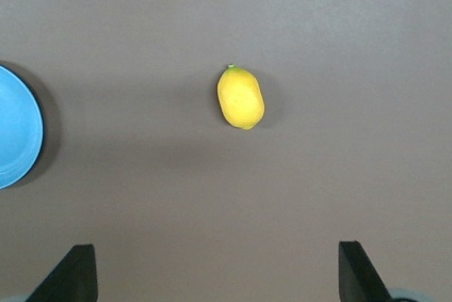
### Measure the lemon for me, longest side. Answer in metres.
0.093 m

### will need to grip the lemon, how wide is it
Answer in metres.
0.058 m

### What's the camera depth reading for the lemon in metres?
0.549 m

